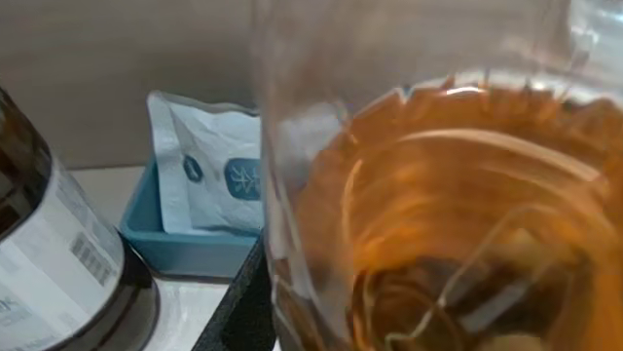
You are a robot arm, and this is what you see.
Operator: Answer this for the image: the spot at [135, 216] closer to the camera than the spot at [18, 126]? Format: JSON
Robot: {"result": false}
Operator: I want to know how far the spot at [145, 111] is from the camera. Measure in cm. Format: JSON
Robot: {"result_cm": 31.8}
Operator: Say how far the spot at [210, 210] is from the spot at [145, 111]. Measure in cm. Format: JSON
Robot: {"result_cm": 6.5}
Operator: The spot at [204, 194] — depth, in cm? Format: JSON
Robot: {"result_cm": 28.6}
Operator: How far into the scene is the spot at [87, 16], counting from the camera, in cm? Format: JSON
Robot: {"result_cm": 28.1}
Operator: Find the depth of the spot at [206, 60]. Measure in cm. Format: JSON
Robot: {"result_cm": 29.1}
Operator: In this photo, does the spot at [210, 210] lie less than 20 cm from the point the shot was taken from? Format: JSON
Robot: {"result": false}
